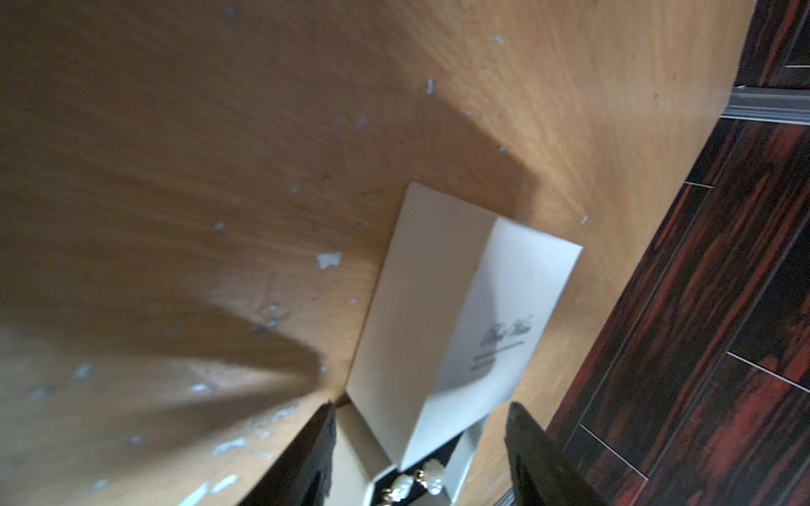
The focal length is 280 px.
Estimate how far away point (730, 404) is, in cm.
41.5
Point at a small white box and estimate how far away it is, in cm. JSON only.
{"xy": [473, 276], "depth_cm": 7.6}
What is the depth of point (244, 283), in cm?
7.2
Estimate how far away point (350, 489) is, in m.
0.097
